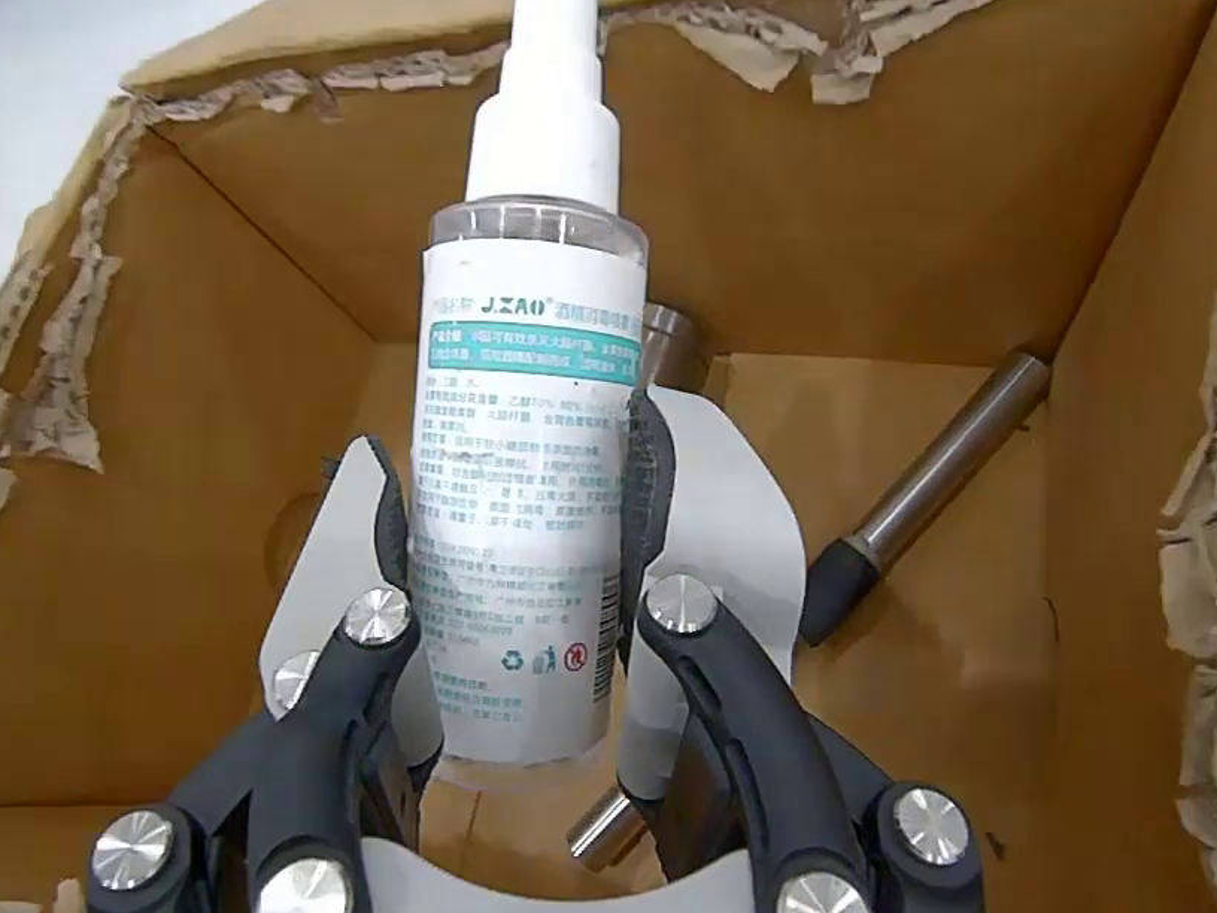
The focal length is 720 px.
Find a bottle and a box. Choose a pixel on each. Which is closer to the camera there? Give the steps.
Bottle: at (534, 272), depth ≈ 10.8 cm
Box: at (946, 103), depth ≈ 16.6 cm
Depths: 10.8 < 16.6
Answer: bottle
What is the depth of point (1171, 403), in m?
0.139
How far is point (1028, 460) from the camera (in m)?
0.241
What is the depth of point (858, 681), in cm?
23.2
